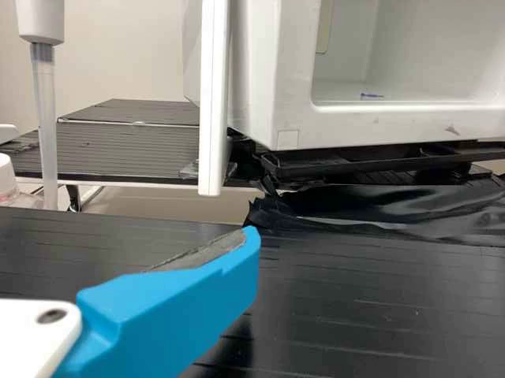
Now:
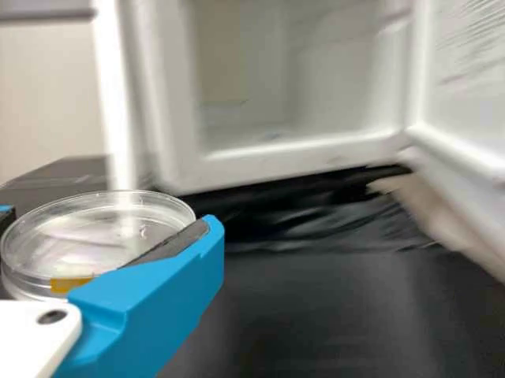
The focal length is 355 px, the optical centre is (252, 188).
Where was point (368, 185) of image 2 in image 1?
[476, 163]
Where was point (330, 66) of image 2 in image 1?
[438, 20]
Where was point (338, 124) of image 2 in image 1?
[438, 90]
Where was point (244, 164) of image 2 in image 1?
[353, 122]
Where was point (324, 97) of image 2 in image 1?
[424, 56]
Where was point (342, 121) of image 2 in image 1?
[443, 86]
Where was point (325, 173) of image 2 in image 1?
[431, 144]
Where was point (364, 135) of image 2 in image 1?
[484, 105]
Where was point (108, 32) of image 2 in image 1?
out of view
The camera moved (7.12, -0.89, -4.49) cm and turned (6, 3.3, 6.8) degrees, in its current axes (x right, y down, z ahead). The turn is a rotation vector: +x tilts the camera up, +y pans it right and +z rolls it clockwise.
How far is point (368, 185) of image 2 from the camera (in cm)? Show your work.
In image 1: (476, 163)
Lens distortion: small
Without the rotation = (476, 163) rotated by (-6, -3.3, -6.8) degrees = (445, 176)
Parallax in x = 445 - 368 = 77 px
Pixels from centre = 445 - 252 = 193 px
Depth = (focal length · move right - pixels from centre · move ahead) / parallax = (355 · 7.12 - 193 · (-4.49)) / 77 = (2527.6 - (-866.57)) / 77 = 3394.17 / 77 = 44.1 cm
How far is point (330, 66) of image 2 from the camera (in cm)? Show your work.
In image 1: (438, 20)
Lens distortion: small
Without the rotation = (438, 20) rotated by (-6, -3.3, -6.8) degrees = (388, 49)
Parallax in x = 388 - 330 = 58 px
Pixels from centre = 388 - 252 = 136 px
Depth = (focal length · move right - pixels from centre · move ahead) / parallax = (355 · 7.12 - 136 · (-4.49)) / 58 = (2527.6 - (-610.64)) / 58 = 3138.24 / 58 = 54.1 cm
